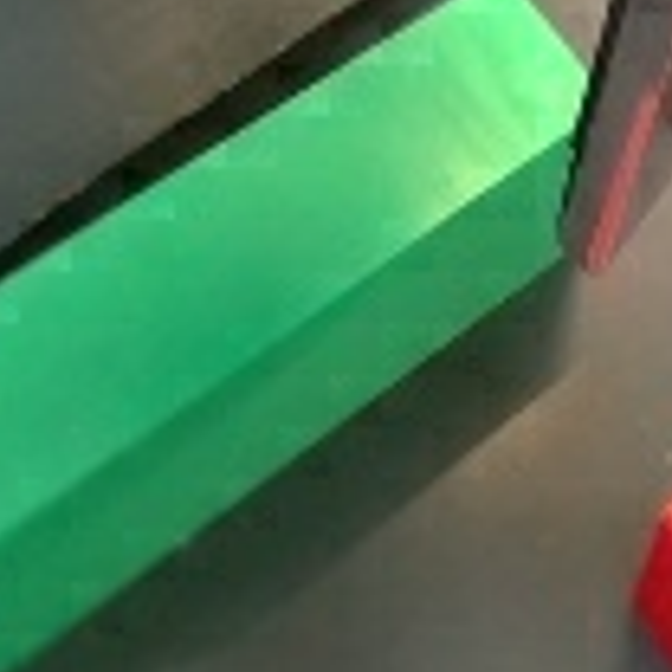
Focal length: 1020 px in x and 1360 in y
If I drew a straight line from the spot at (74, 319) to the spot at (235, 655), how long would it be (inches)?

2.3 inches

How far off is the spot at (235, 655) from whoever took this picture (inches)?

8.0 inches

Need the camera-distance difference: the spot at (571, 22) minus the spot at (100, 571). Use inches.

2.6 inches

